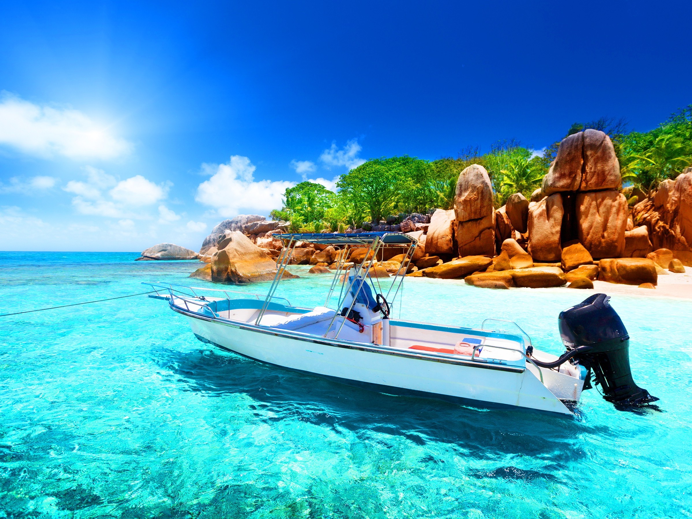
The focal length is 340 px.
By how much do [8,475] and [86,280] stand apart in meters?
23.5

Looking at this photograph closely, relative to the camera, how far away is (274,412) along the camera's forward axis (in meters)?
5.11

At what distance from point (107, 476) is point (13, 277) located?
102 feet

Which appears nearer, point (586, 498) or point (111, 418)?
point (586, 498)

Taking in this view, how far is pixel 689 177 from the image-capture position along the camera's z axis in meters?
19.2

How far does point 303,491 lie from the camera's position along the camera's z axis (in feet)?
11.5

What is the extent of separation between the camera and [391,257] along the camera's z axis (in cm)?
2744

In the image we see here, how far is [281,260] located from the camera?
651 cm

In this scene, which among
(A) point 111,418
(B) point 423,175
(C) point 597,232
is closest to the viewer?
(A) point 111,418

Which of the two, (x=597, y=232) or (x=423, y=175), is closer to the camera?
(x=597, y=232)

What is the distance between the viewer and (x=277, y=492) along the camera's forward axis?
347 centimetres

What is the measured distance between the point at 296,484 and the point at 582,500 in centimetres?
287

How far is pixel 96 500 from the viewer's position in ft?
10.6

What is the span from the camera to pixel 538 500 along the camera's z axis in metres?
3.42

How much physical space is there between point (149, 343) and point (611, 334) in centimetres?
952

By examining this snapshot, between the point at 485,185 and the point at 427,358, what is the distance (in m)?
18.8

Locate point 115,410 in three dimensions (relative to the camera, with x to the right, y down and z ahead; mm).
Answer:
(-3589, 2338, 5087)

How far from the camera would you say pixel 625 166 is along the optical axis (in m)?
23.8

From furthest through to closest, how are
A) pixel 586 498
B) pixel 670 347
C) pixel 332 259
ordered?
1. pixel 332 259
2. pixel 670 347
3. pixel 586 498

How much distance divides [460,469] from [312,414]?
85.3 inches

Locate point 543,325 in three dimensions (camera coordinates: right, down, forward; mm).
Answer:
(5924, 1990, 10400)

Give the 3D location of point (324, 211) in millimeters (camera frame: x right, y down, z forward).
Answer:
(-3070, -6650, 46662)
